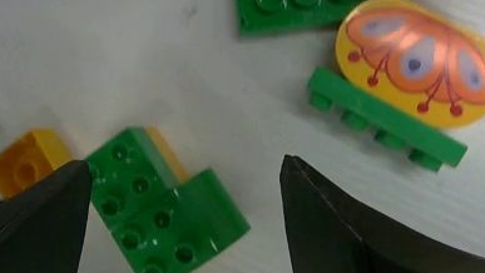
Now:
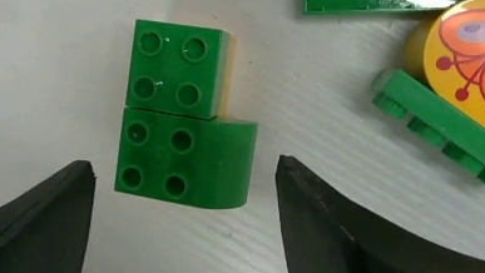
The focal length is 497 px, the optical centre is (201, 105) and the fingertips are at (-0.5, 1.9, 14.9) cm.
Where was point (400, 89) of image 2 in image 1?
[322, 84]
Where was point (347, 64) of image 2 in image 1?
[286, 74]
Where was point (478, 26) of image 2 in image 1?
[376, 23]
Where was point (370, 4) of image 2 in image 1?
[295, 20]
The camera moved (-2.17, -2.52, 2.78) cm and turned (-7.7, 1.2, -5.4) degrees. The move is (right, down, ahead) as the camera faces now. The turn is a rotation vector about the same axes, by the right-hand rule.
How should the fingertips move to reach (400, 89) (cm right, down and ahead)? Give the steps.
Same point in image 1: (322, 84)
Lens distortion: small
Without the rotation = (322, 84) rotated by (7.7, -1.2, 5.4) degrees = (317, 28)
Disparity in x = 317 - 400 = -83 px
Pixels from centre = 317 - 201 = 116 px
Depth = (focal length * move right - pixels from centre * move ahead) / disparity = (497 * (-2.17) - 116 * 2.78) / (-83) = (-1078.49 - 322.48) / (-83) = -1400.97 / (-83) = 16.9 cm
Right of the camera = (x - centre x) * depth / focal length = (400 - 201) * 16.9 / 497 = 6.8 cm
Down from the camera = (y - centre y) * depth / focal length = (89 - 105) * 16.9 / 497 = -0.5 cm
Offset = (right, down, depth) - fingertips = (6.8, -0.5, 16.9) - (-0.5, 1.9, 14.9) = (7.3, -2.4, 2.0) cm
Is that point where the fingertips would close? no
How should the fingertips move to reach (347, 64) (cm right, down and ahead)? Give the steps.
Same point in image 1: (286, 74)
Lens distortion: small
Without the rotation = (286, 74) rotated by (7.7, -1.2, 5.4) degrees = (282, 14)
Disparity in x = 282 - 347 = -65 px
Pixels from centre = 282 - 201 = 81 px
Depth = (focal length * move right - pixels from centre * move ahead) / disparity = (497 * (-2.17) - 81 * 2.78) / (-65) = (-1078.49 - 225.18) / (-65) = -1303.67 / (-65) = 20.1 cm
Right of the camera = (x - centre x) * depth / focal length = (347 - 201) * 20.1 / 497 = 5.9 cm
Down from the camera = (y - centre y) * depth / focal length = (64 - 105) * 20.1 / 497 = -1.7 cm
Offset = (right, down, depth) - fingertips = (5.9, -1.7, 20.1) - (-0.5, 1.9, 14.9) = (6.4, -3.6, 5.2) cm
Is that point where the fingertips would close? no
